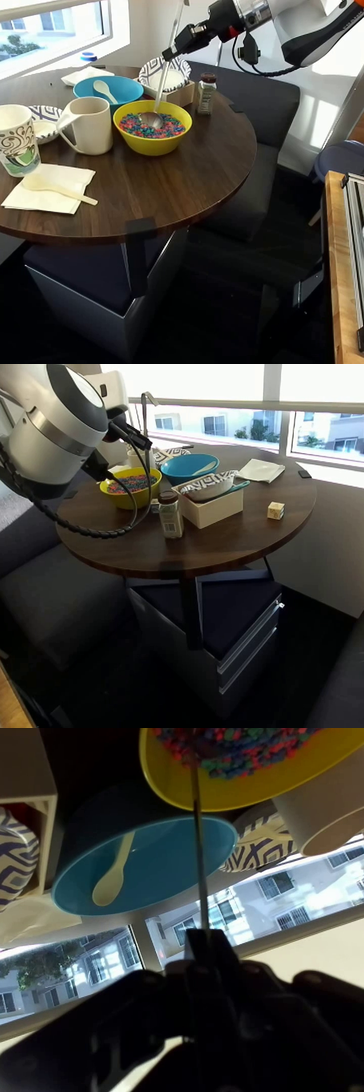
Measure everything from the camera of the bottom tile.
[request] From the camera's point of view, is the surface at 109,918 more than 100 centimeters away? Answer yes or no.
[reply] no
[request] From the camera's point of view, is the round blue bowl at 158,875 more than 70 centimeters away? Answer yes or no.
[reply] no
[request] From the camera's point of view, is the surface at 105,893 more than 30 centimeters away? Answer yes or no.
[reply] yes
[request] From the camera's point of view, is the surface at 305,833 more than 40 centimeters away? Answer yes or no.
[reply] no
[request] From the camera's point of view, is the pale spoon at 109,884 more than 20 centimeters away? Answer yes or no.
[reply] yes
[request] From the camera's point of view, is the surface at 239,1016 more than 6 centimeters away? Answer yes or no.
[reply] yes
